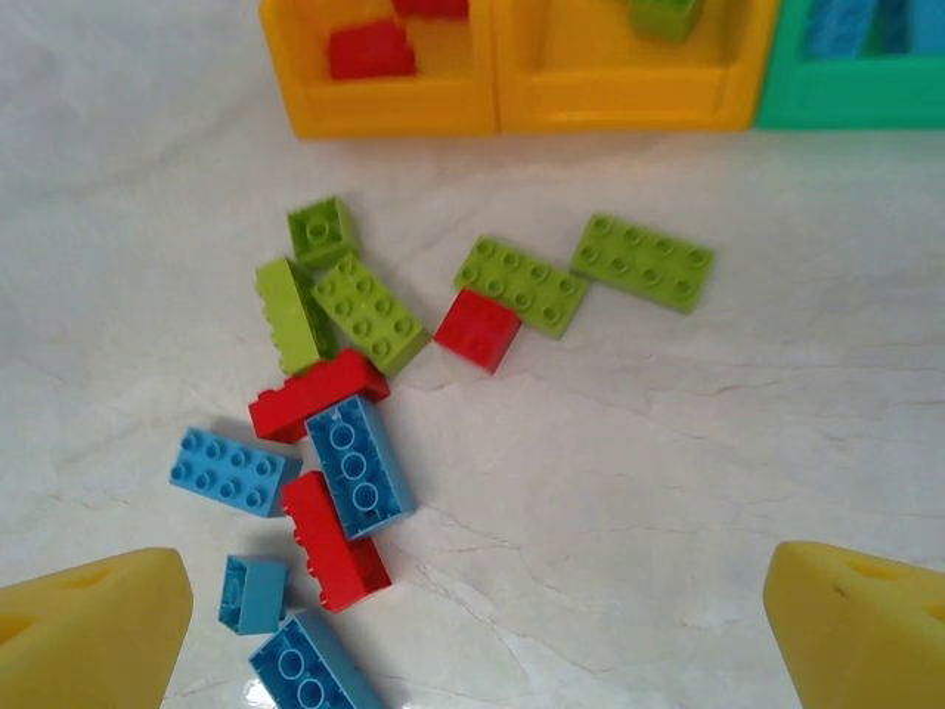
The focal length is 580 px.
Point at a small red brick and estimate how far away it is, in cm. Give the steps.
Location: (477, 330)
Opposite edges: (448, 312), (509, 345)
Span in pixels = sqrt((509 - 448)^2 + (345 - 312)^2) = 69 px
Real span: about 3.5 cm
Distance from the camera = focal length * real span / span in pixels = 580 * 3.5 / 69 = 29.4 cm
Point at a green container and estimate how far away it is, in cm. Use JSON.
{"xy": [849, 104], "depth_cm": 25.2}
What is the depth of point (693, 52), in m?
0.31
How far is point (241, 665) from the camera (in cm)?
29.5
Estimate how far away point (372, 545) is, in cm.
29.1
